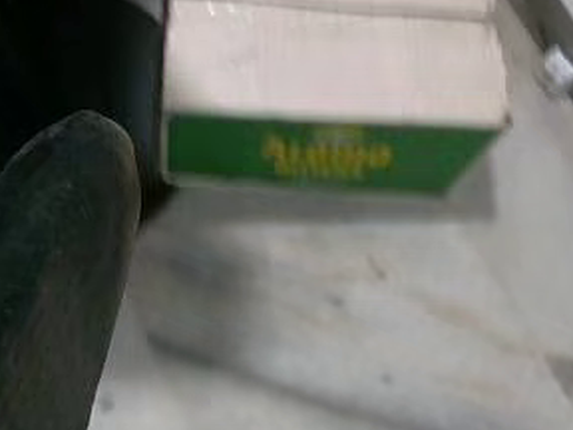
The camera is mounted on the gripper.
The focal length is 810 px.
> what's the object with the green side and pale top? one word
box
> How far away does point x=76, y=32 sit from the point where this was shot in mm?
about 785 mm
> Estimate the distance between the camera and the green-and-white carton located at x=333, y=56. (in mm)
about 615 mm
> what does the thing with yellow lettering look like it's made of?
It looks like it's made of cardboard.
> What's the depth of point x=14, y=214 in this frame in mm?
about 75 mm
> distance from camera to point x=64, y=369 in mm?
about 77 mm
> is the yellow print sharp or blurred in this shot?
blurred, not readable
